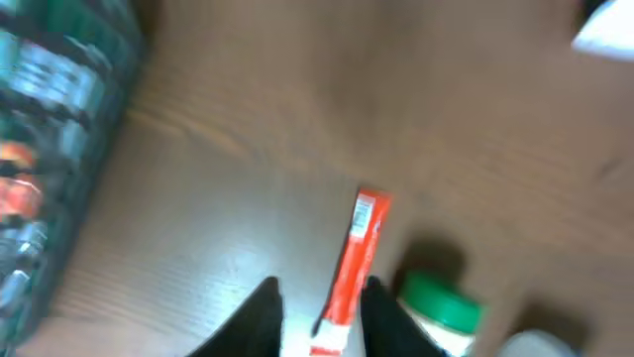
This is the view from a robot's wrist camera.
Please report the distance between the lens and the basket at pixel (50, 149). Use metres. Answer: 0.232
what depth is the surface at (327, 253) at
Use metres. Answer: 0.302
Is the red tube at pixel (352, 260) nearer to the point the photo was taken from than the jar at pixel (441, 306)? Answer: no
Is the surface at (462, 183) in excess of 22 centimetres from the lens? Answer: yes
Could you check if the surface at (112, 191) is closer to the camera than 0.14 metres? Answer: no
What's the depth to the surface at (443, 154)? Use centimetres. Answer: 30.4
